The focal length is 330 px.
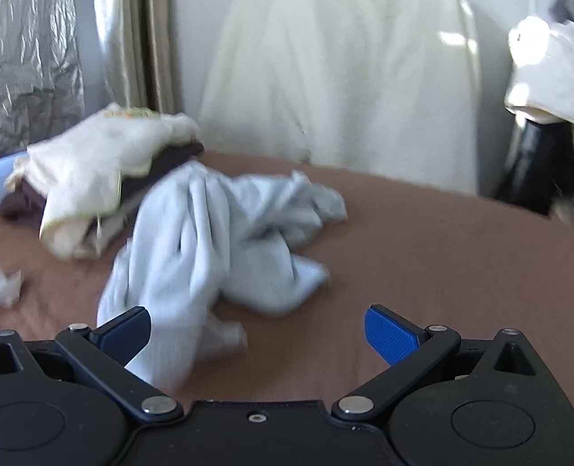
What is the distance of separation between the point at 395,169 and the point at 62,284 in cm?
80.1

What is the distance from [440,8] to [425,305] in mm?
792

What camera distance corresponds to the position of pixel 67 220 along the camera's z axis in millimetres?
400

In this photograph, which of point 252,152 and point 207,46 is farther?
point 207,46

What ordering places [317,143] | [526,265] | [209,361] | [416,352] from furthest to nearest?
1. [317,143]
2. [526,265]
3. [209,361]
4. [416,352]

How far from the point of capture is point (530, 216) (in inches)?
24.32

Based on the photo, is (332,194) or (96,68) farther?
(96,68)

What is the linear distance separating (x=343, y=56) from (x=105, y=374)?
89.4cm

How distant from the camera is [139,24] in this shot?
103.5 cm

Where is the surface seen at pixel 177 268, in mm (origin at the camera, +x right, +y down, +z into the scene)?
(-113, 37, 332)

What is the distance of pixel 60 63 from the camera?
858mm

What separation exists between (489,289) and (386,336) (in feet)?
1.354

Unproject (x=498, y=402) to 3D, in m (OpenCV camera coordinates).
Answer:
(0.045, 0.034, 0.052)

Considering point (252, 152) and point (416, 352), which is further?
point (252, 152)

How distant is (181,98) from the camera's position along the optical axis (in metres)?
1.349

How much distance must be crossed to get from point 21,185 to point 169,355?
48.3 cm

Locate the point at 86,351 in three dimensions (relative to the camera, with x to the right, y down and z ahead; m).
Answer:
(-0.049, 0.030, 0.069)

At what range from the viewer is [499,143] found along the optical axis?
0.916 m

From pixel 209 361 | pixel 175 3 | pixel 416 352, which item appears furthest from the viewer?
pixel 175 3

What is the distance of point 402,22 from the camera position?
72.7 cm

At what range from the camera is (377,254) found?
487mm

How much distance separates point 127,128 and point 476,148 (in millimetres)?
853

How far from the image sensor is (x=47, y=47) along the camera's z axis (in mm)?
779
